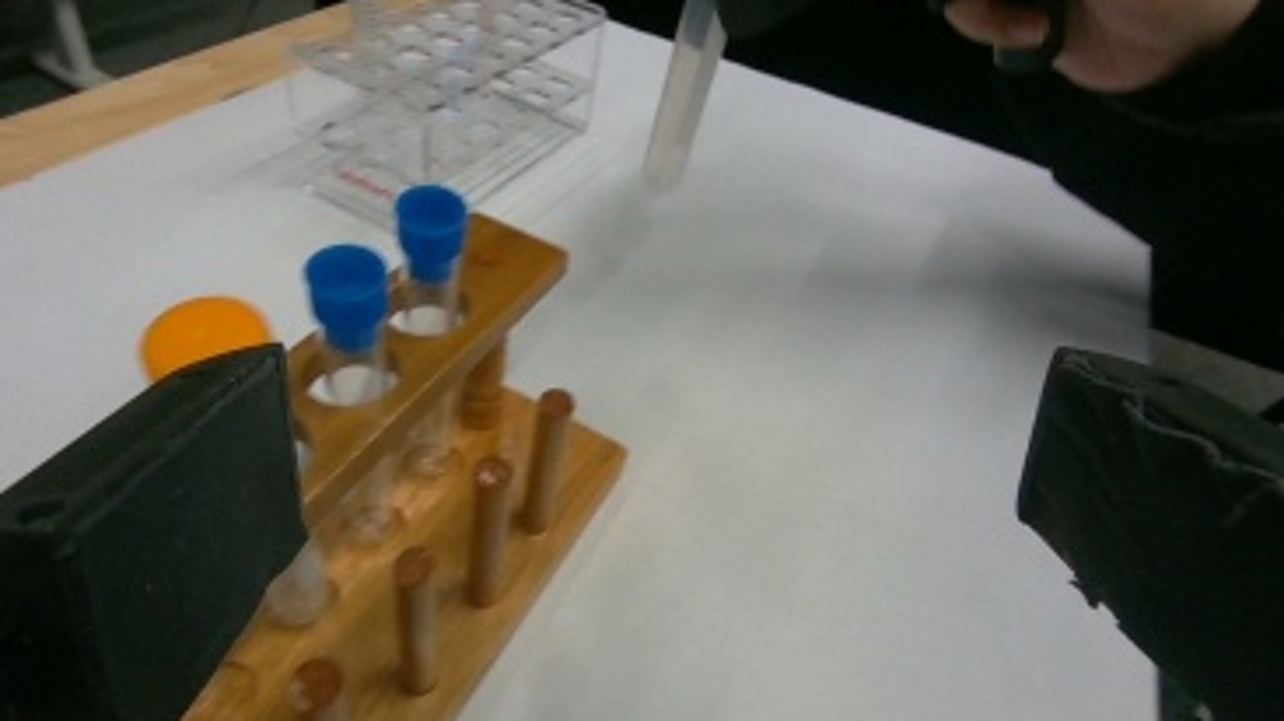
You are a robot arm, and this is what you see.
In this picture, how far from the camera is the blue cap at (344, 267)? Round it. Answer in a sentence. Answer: The depth at the blue cap at (344, 267) is 15 cm.
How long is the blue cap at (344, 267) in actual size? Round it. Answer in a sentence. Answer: The estimated length of the blue cap at (344, 267) is 2 cm.
